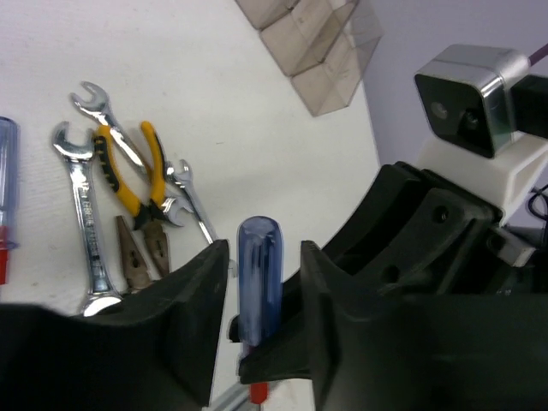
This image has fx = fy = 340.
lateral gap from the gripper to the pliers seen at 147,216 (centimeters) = left by 11.4
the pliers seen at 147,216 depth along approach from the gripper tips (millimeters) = 111
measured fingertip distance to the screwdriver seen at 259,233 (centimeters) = 0.7
